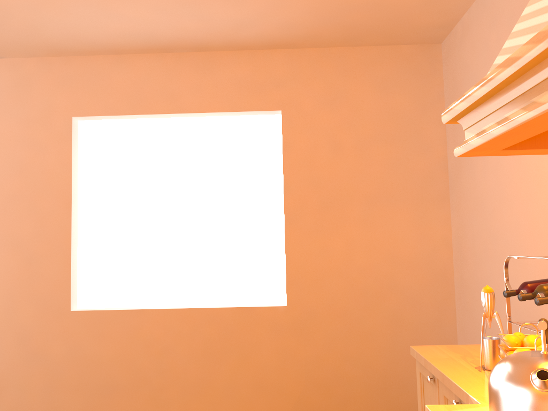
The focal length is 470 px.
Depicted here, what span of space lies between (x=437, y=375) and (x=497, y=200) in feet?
4.07

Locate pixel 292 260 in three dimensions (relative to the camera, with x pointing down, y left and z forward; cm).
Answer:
(38, -13, 325)

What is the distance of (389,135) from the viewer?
331cm

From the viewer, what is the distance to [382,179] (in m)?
3.28

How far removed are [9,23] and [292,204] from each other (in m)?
2.09

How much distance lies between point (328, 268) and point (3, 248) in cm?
226

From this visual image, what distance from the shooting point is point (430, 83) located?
3.33 meters

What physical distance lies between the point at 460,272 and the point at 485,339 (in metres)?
1.51

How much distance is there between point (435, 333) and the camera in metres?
3.19

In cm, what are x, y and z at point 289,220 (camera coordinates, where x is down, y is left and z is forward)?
(11, -11, 328)

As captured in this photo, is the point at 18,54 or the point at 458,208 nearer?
the point at 458,208

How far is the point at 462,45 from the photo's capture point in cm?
296

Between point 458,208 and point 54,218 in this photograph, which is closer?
point 458,208

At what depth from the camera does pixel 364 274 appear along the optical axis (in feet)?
10.6

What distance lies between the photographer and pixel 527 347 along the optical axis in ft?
4.63

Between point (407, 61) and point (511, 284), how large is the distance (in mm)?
1721

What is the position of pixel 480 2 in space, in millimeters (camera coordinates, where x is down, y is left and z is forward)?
(-1149, -1168, 2686)

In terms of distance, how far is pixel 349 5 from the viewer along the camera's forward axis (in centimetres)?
277

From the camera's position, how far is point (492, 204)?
2597 millimetres

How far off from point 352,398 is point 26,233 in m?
2.51

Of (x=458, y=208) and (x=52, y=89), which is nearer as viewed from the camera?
(x=458, y=208)
